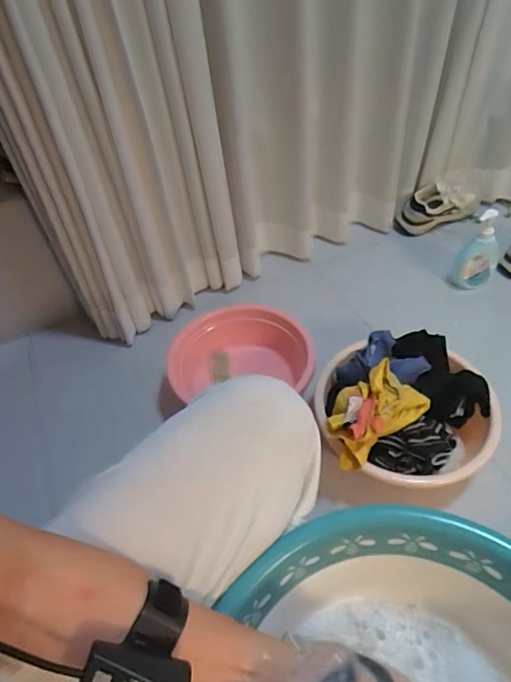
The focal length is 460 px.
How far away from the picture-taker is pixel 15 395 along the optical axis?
45.39 inches

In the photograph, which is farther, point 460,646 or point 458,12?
point 458,12

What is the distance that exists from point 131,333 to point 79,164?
408 millimetres

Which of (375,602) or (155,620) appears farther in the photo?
(375,602)

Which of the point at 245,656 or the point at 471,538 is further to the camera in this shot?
the point at 471,538

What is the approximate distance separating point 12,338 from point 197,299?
47.8cm

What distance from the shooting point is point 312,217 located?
1.427 meters

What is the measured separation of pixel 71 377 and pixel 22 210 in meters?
0.411

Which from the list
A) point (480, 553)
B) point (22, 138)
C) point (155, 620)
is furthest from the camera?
point (22, 138)

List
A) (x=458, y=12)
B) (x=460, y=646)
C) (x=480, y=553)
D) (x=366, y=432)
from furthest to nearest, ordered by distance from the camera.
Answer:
(x=458, y=12), (x=366, y=432), (x=460, y=646), (x=480, y=553)

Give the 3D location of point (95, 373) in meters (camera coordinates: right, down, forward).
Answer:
(-0.407, 0.084, 1.161)

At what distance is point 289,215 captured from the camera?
1.209 meters

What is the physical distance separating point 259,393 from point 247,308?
616mm

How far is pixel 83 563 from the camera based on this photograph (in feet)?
1.111

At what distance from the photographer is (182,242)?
113.2cm

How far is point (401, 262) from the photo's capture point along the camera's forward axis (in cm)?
132.7

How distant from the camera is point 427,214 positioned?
133.0cm

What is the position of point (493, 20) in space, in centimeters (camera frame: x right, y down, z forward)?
(63.9, -86.1, 122.7)

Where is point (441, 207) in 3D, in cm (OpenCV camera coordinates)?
(53.6, -38.4, 131.8)

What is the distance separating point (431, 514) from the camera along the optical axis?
436mm

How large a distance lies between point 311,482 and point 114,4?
78.7 centimetres

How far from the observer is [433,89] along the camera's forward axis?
134.8cm

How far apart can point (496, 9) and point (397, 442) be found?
120.3cm
